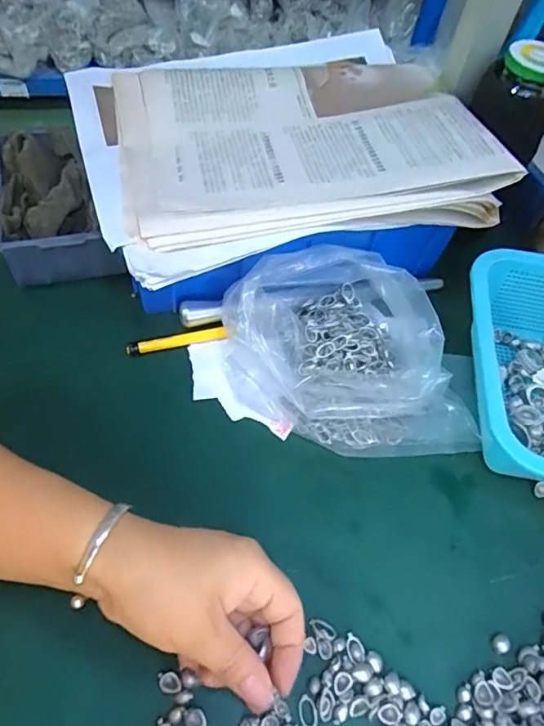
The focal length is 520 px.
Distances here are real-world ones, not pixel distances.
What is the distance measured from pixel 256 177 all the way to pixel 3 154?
23.2cm

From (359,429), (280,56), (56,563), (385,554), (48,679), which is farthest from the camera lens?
(280,56)

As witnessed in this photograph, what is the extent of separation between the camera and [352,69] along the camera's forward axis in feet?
1.492

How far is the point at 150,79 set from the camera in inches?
16.79

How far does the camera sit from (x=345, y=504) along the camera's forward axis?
36.4 cm

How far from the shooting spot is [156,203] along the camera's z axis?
35.1 centimetres

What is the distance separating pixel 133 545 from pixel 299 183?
0.849 ft

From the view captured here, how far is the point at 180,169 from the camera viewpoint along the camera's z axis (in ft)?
1.226

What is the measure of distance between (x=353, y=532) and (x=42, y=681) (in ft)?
0.667

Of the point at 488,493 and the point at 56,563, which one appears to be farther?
the point at 488,493

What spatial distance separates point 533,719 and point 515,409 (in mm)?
207

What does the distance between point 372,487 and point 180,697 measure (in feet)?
0.587

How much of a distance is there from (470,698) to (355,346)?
0.233m

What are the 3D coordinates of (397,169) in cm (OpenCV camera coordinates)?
(9.0, -13.9, 37.1)

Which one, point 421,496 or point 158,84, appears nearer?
point 421,496

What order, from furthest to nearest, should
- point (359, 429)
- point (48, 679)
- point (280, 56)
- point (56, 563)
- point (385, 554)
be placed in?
point (280, 56)
point (359, 429)
point (385, 554)
point (48, 679)
point (56, 563)

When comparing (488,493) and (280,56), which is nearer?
(488,493)

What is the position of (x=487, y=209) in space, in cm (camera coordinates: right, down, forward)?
(16.1, -11.5, 38.6)

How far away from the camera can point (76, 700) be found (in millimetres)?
279

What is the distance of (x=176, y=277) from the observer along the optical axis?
1.101ft

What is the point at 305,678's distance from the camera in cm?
29.9

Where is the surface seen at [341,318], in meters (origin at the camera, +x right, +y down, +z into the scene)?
(0.055, -0.035, 0.405)

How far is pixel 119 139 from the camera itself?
0.400 metres
